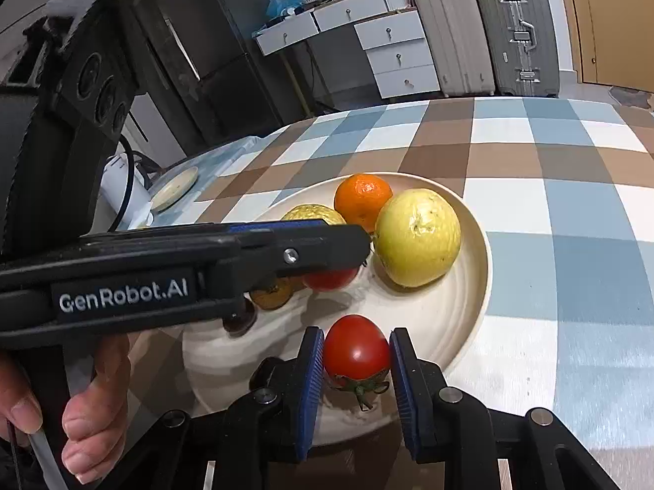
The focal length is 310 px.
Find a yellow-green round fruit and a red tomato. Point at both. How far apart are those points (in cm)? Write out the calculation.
Yellow-green round fruit: pixel (417, 230), depth ≈ 14.5 cm
Red tomato: pixel (356, 347), depth ≈ 11.2 cm
Gap in the image plane ≈ 5.6 cm
Depth gap = 14.5 - 11.2 = 3.3 cm
Distance = √(gap in the image plane² + depth gap²) = √(5.6² + 3.3²) = 6.5 cm
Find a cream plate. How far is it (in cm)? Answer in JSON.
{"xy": [182, 183], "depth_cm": 76.7}
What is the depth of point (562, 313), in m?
0.132
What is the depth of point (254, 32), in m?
1.456
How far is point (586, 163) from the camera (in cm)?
19.9
